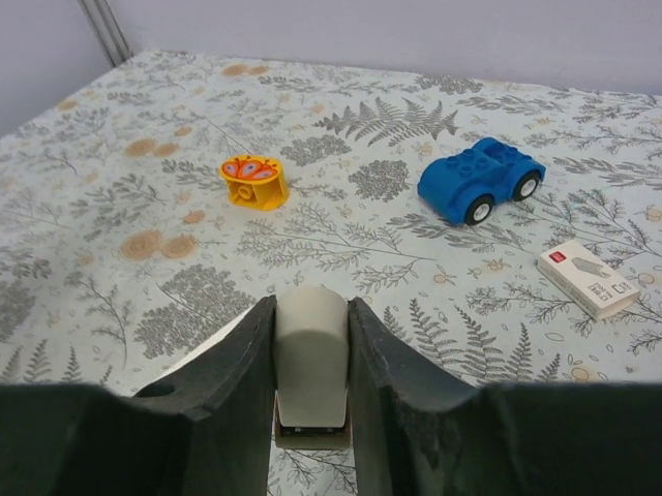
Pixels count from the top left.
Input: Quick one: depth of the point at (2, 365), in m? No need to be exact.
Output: ~0.33 metres
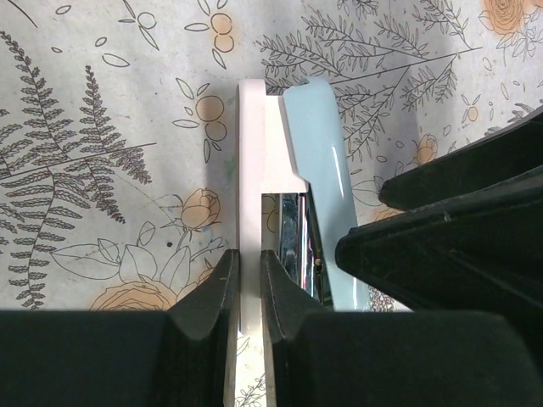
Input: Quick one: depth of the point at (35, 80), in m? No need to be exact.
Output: ~0.13 metres
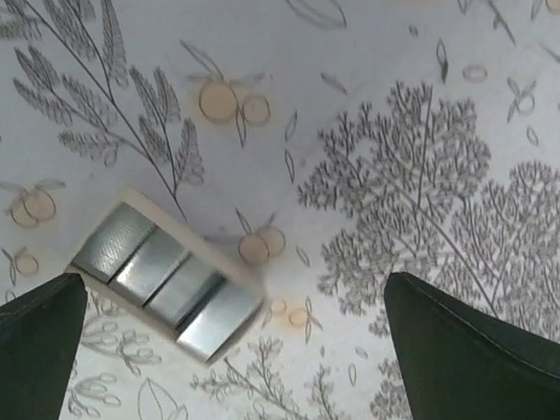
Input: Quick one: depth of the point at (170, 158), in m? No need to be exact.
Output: ~0.15 metres
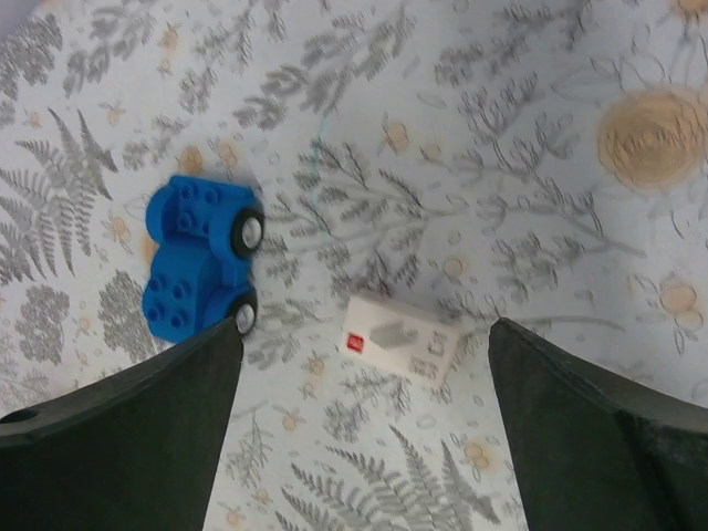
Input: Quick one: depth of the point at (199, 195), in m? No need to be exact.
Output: ~0.26 metres
